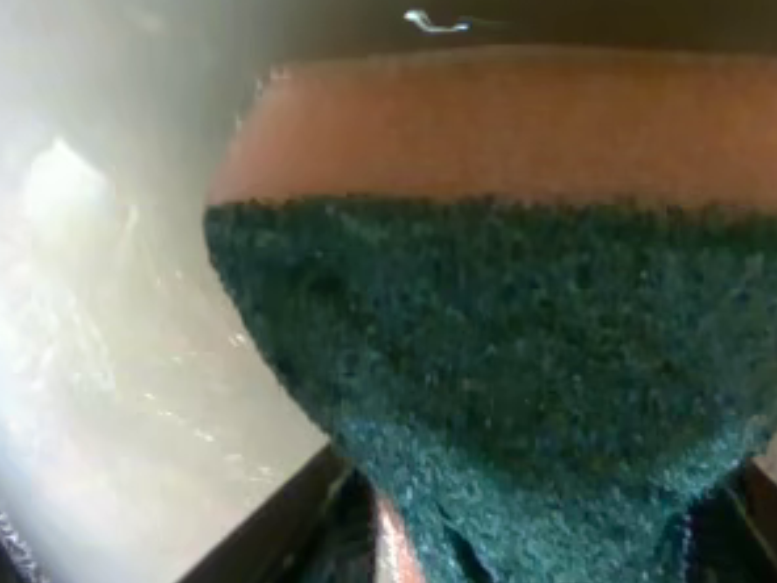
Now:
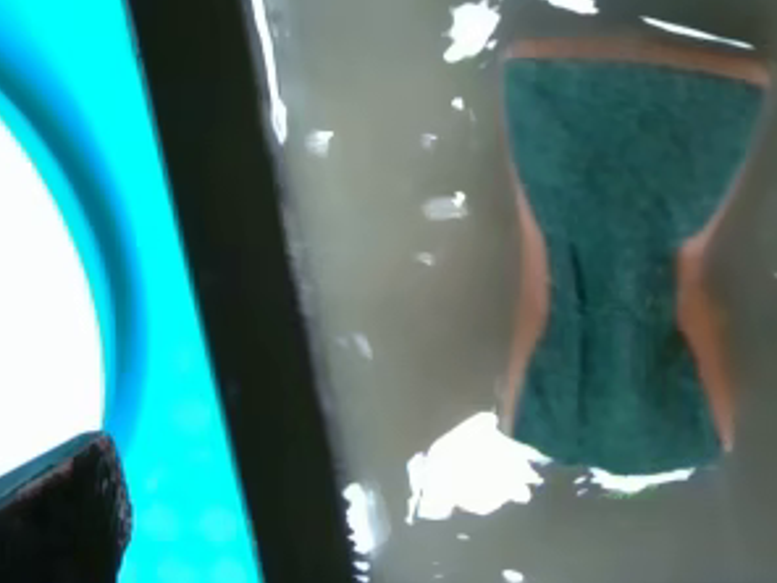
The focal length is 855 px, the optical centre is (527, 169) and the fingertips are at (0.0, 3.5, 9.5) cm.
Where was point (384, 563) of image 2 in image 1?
out of view
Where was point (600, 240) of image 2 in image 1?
[517, 559]
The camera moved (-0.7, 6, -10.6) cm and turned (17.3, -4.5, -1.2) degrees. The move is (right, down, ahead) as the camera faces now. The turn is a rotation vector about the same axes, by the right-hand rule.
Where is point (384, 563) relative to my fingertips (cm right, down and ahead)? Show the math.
Same point in image 1: out of view, so can't triangulate
Estimated depth ≈ 23.8 cm
Right of the camera = (x - centre x) · depth / focal length = (384 - 527) · 23.8 / 855 = -4.0 cm
Down from the camera = (y - centre y) · depth / focal length = (563 - 169) · 23.8 / 855 = 11.0 cm
Offset = (right, down, depth) - fingertips = (-4.0, 11.0, 23.8) - (0.0, 3.5, 9.5) = (-4.0, 7.5, 14.3) cm
Between the fingers? no
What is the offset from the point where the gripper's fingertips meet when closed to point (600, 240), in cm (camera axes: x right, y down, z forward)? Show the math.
Same point in image 1: (517, 559)
Lens distortion: small
With the camera's turn undone = (517, 559) rotated by (-17.3, 4.5, 1.2) degrees = (577, 936)
Parallax in y = 936 - 240 = 696 px
Pixels from centre = 936 - 169 = 767 px
Depth = (focal length · move down - pixels from centre · move ahead) / parallax = (855 · 6 - 767 · (-10.6)) / 696 = (5130 - (-8130.2)) / 696 = 13260.2 / 696 = 19.1 cm
Right of the camera = (x - centre x) · depth / focal length = (600 - 527) · 19.1 / 855 = 1.6 cm
Down from the camera = (y - centre y) · depth / focal length = (240 - 169) · 19.1 / 855 = 1.6 cm
Offset = (right, down, depth) - fingertips = (1.6, 1.6, 19.1) - (0.0, 3.5, 9.5) = (1.6, -1.9, 9.6) cm
Between the fingers? no
